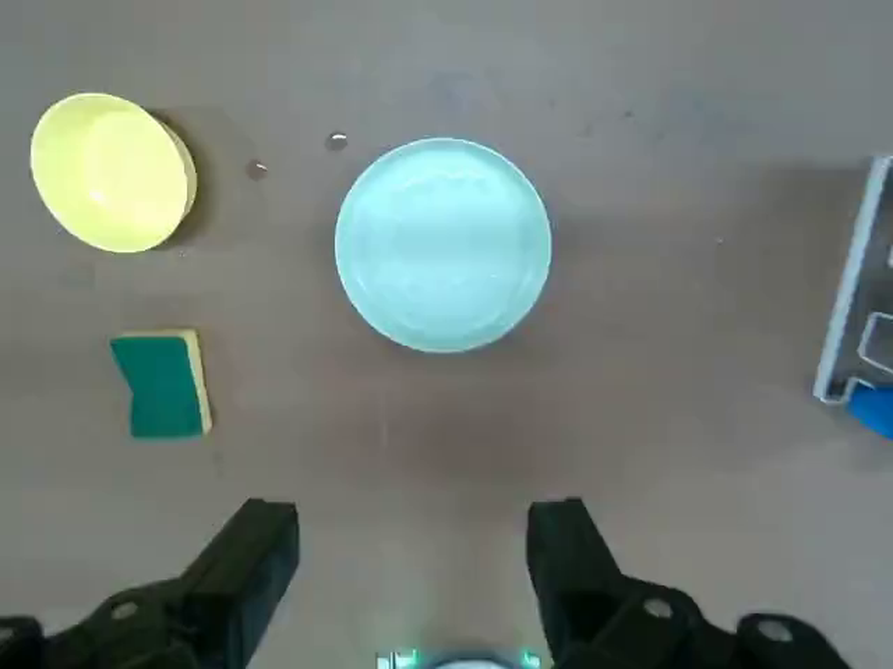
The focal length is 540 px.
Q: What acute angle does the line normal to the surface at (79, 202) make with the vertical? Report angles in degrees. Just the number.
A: 69
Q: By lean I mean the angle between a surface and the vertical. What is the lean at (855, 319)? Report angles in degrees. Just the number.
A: 83
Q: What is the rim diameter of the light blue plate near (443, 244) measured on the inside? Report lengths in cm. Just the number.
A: 17.3
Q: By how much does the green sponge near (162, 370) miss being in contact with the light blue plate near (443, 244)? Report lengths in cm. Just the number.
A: 14.6
